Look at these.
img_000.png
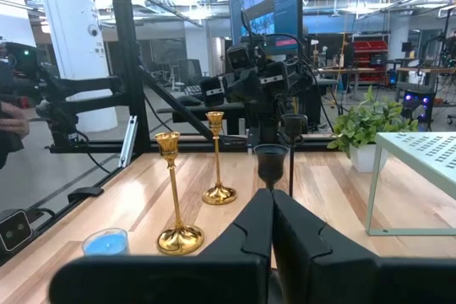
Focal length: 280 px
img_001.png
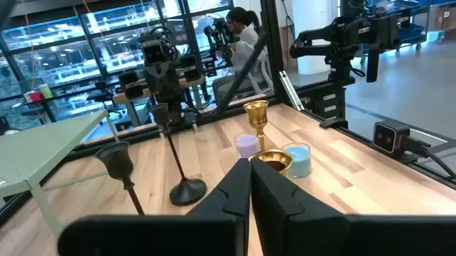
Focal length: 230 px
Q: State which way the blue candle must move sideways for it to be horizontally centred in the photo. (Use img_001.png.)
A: left
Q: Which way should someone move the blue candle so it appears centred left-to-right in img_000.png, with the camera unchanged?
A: right
